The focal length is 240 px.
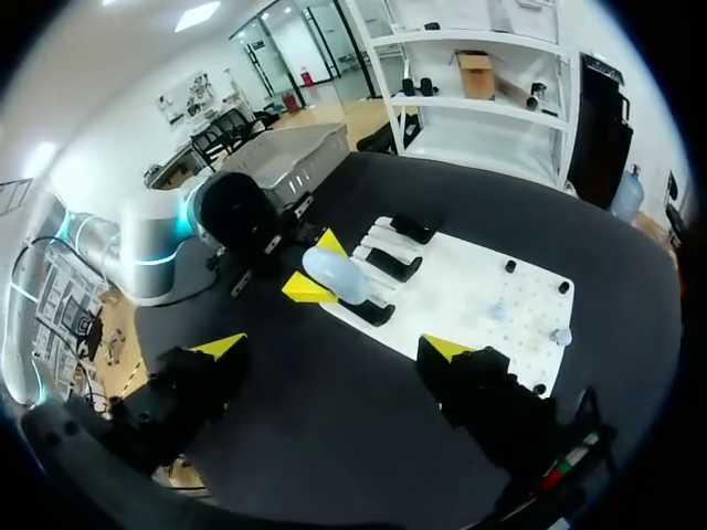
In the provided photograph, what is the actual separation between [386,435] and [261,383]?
160 mm

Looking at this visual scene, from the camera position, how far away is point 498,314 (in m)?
0.201

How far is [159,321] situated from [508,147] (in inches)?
78.76

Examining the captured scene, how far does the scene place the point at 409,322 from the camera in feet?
0.770

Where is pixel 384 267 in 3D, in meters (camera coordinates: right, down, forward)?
(0.051, 0.011, 0.262)

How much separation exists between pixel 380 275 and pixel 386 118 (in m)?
2.602

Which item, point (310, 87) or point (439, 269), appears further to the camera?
point (310, 87)

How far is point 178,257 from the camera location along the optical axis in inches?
19.52

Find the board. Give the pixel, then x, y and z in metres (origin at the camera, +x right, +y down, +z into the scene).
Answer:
(463, 290), at (0.137, 0.037, 0.232)

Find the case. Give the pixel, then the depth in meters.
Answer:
[337,275], 0.160 meters

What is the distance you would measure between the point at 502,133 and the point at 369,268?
183.3 cm

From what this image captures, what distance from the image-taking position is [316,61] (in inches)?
114.37

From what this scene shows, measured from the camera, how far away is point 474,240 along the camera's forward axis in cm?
26.8

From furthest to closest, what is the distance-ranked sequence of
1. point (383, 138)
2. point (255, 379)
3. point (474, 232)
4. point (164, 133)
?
point (164, 133)
point (383, 138)
point (474, 232)
point (255, 379)

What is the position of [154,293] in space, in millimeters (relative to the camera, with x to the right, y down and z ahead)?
(-279, 53, 266)

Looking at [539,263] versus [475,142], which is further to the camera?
[475,142]

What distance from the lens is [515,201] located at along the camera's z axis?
0.277 metres

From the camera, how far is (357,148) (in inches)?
73.58

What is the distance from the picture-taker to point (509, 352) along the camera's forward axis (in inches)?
6.84
